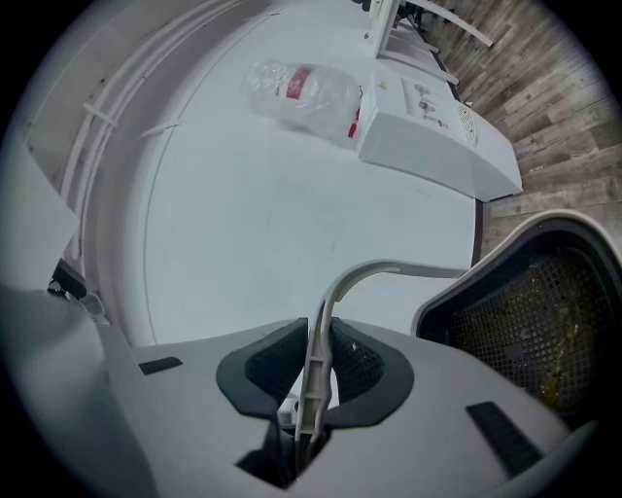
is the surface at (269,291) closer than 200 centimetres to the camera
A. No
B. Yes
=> B.
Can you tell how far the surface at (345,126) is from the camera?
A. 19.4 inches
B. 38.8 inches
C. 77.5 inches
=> A.
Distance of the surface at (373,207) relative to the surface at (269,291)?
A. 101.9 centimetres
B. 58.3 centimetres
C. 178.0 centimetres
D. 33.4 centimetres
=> B.
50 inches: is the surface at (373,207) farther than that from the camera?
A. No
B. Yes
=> A.
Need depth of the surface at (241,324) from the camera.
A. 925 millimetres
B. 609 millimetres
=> B.
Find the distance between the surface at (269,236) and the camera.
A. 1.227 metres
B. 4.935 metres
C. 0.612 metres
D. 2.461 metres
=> C.
